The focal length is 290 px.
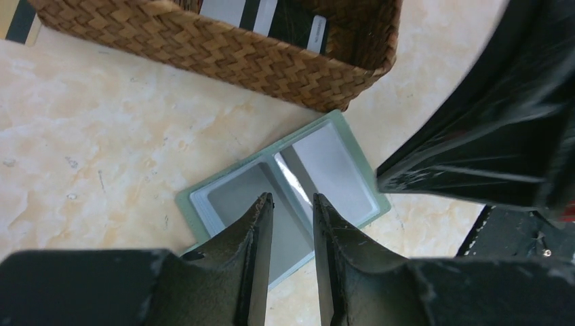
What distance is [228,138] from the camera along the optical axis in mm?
251

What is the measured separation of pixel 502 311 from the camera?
2.9 centimetres

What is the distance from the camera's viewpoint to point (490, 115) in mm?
122

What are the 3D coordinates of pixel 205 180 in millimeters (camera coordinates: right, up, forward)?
(-71, -14, 239)

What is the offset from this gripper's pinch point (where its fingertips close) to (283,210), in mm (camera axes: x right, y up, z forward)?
(-8, -20, 92)

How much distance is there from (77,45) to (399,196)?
1.012 feet

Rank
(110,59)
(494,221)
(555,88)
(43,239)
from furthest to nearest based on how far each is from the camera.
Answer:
(494,221) > (110,59) > (43,239) > (555,88)

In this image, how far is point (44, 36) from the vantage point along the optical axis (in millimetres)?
224

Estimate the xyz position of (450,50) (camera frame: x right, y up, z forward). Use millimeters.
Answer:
(182, 129, 333)

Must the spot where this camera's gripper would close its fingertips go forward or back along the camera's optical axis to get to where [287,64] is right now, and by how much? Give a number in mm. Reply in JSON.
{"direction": "forward", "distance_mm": 60}

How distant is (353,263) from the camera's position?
0.212 feet

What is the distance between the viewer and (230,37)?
0.19 meters

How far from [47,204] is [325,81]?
22.2cm

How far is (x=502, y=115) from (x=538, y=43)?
0.03 m

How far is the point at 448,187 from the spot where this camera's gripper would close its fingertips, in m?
0.09

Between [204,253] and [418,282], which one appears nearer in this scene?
[418,282]

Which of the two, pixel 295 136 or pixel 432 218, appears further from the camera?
pixel 432 218

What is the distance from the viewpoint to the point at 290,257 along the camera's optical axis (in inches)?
9.35

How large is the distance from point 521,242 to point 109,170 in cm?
41.0

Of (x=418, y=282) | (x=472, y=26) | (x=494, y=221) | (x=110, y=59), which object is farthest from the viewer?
(x=472, y=26)

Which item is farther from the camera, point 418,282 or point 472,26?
point 472,26

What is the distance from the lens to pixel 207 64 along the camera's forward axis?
0.755 feet

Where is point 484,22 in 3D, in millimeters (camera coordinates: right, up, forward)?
(235, 172, 355)

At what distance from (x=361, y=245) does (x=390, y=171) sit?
9.5cm

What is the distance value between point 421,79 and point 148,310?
34.2 cm

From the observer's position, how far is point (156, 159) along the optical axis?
23.3 cm

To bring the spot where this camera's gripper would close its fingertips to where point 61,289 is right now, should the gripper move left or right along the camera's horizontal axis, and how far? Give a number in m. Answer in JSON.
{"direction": "left", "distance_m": 0.025}
